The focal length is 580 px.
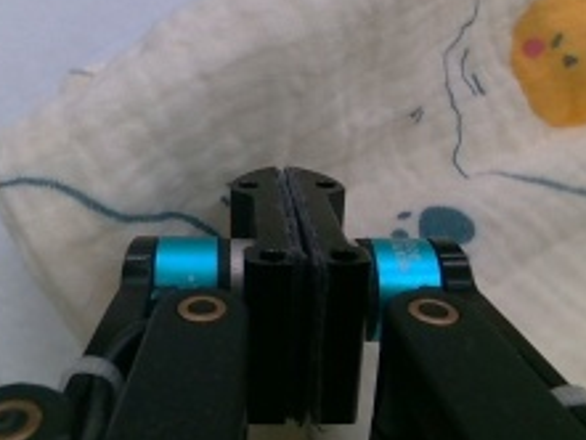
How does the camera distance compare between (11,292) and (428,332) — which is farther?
(11,292)

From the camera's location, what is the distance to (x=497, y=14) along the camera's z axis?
141 mm

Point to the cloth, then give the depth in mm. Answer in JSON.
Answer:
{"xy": [523, 139], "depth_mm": 128}

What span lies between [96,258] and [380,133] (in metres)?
0.07

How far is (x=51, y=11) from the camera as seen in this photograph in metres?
0.17

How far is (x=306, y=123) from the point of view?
11.8 cm

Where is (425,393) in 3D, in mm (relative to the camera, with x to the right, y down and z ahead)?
(14, 18, 64)

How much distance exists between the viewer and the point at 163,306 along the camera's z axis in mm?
70

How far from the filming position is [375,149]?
0.12 metres

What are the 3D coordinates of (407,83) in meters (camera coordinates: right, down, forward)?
(0.025, -0.030, 0.130)

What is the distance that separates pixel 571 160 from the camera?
0.12 meters

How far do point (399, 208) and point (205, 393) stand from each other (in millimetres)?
68

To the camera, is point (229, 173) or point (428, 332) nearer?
point (428, 332)

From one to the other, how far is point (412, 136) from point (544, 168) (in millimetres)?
26

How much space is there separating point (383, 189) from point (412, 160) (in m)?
0.01

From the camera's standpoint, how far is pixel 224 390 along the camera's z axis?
58 millimetres

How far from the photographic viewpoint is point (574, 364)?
99mm

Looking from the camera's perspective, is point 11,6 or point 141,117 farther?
point 11,6
